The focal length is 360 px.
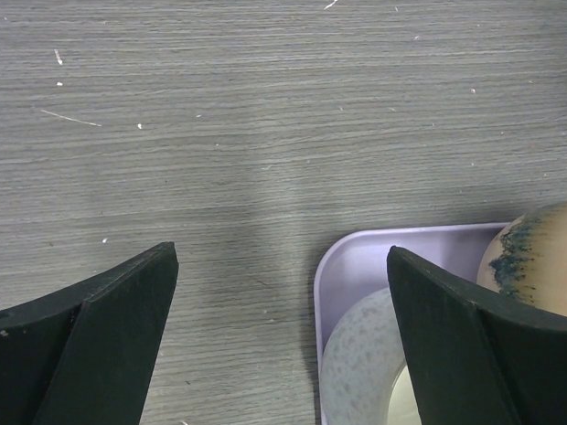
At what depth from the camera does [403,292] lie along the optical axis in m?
0.128

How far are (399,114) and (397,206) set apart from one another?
6.2cm

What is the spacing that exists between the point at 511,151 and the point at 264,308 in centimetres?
19.8

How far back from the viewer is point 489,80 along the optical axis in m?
0.247

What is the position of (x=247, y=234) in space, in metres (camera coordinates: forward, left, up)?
(0.220, 0.022, -0.013)

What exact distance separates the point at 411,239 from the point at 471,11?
6.81 inches

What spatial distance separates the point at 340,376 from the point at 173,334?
0.105 m

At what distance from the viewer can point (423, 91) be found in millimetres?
241

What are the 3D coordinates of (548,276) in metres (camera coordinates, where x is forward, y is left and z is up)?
(0.158, -0.119, -0.029)

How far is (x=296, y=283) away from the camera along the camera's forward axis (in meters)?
0.219

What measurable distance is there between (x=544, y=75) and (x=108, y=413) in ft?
1.049

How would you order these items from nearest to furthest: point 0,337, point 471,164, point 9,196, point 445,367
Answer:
point 0,337 → point 445,367 → point 9,196 → point 471,164

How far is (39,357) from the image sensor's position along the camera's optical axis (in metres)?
0.067

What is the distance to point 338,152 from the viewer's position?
0.231 meters

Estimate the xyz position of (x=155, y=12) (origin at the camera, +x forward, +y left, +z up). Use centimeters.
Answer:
(23.0, 8.3, 13.0)

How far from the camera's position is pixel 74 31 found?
224mm

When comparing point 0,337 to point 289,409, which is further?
point 289,409

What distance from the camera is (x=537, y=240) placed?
16.8 cm

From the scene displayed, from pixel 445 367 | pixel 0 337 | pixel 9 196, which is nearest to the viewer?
pixel 0 337

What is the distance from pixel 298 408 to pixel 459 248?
0.460 feet

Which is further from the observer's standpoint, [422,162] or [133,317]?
[422,162]

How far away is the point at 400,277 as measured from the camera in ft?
0.435

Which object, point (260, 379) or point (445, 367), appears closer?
point (445, 367)
